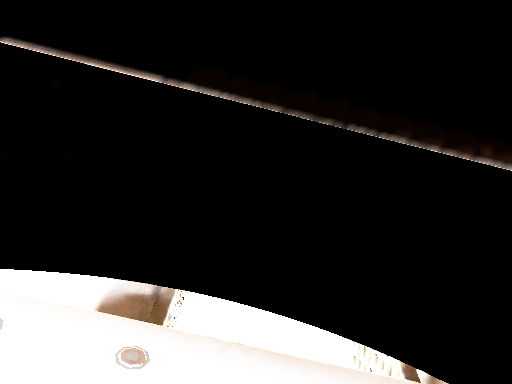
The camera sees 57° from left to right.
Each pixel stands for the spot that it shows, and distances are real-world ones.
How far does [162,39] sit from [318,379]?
0.15 m

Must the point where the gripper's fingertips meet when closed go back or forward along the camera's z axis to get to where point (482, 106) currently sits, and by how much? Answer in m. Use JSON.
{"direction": "back", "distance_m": 0.052}

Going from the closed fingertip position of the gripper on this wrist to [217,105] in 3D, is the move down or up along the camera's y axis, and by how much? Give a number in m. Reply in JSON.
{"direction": "up", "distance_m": 0.037}

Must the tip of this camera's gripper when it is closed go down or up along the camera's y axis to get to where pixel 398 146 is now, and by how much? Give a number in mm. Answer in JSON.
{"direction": "up", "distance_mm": 27}

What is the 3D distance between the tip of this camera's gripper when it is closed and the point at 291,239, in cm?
15.6

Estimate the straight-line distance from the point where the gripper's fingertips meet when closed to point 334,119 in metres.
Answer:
0.05

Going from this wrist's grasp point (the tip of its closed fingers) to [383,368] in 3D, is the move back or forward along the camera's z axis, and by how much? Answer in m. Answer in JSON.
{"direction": "back", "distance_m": 0.080}

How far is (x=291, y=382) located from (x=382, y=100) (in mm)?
145

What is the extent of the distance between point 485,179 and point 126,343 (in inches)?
3.66

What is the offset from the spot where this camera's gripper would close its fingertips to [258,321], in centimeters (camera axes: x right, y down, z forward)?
(-0.5, 5.1, 4.3)

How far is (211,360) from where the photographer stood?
0.226ft

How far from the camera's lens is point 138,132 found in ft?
0.18

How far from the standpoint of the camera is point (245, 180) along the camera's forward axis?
4.4cm

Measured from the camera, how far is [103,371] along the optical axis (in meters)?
0.06

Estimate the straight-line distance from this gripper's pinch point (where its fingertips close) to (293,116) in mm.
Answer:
43

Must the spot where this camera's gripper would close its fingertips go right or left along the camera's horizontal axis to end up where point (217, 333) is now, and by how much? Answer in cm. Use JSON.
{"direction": "left", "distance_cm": 2.5}

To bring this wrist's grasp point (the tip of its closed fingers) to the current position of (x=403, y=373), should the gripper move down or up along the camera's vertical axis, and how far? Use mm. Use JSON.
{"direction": "down", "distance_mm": 25}

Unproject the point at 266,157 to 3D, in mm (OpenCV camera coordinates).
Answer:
(1, -4, 61)

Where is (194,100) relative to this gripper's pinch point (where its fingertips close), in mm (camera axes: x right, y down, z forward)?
(-24, -38, -50)

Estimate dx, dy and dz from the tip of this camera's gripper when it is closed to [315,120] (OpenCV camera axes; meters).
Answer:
(0.018, -0.041, 0.007)
